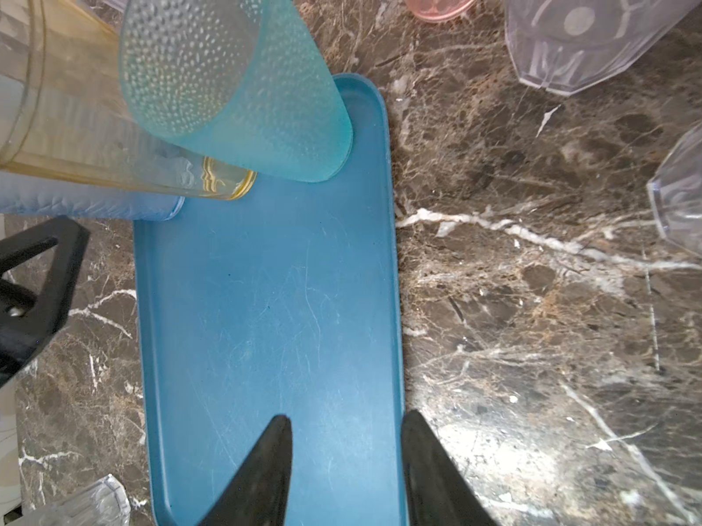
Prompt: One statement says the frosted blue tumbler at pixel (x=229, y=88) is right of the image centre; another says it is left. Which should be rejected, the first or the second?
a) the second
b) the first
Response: b

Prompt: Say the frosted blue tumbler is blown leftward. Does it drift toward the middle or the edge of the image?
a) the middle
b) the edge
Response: b

